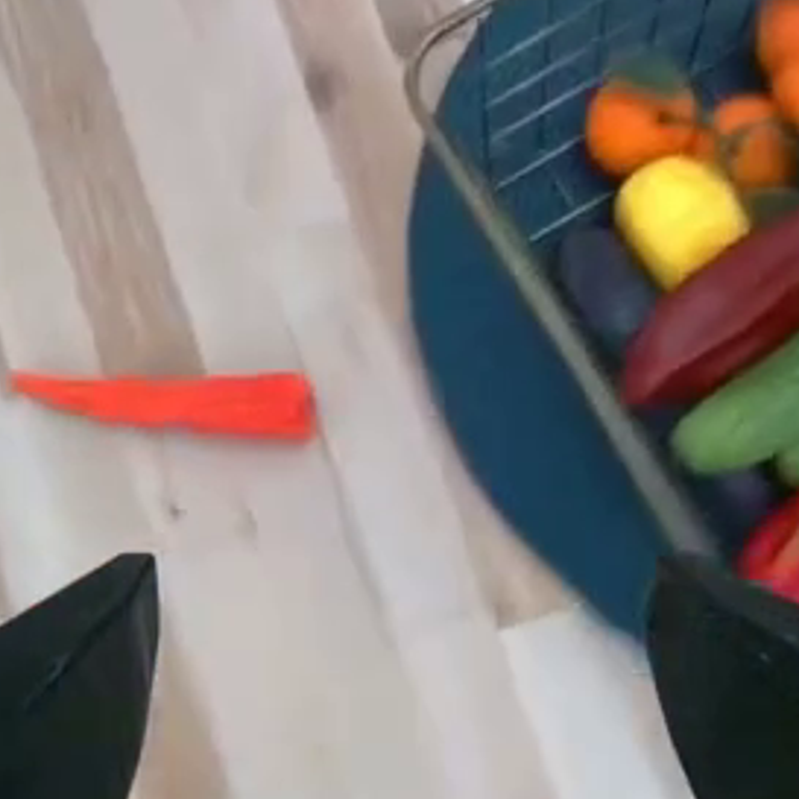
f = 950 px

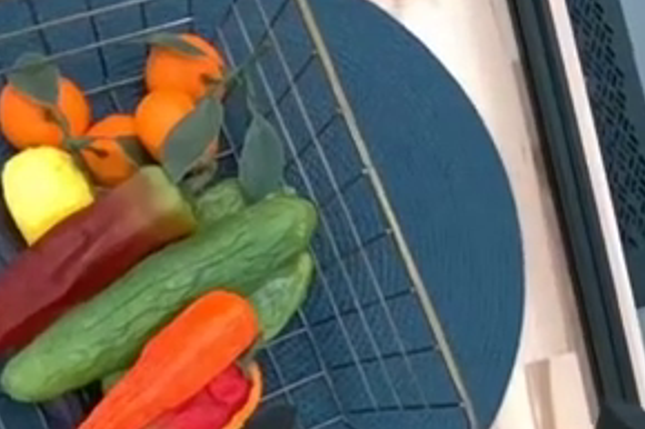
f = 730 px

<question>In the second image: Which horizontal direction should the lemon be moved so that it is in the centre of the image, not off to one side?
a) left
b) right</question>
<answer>b</answer>
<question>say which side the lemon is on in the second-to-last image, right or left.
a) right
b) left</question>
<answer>a</answer>
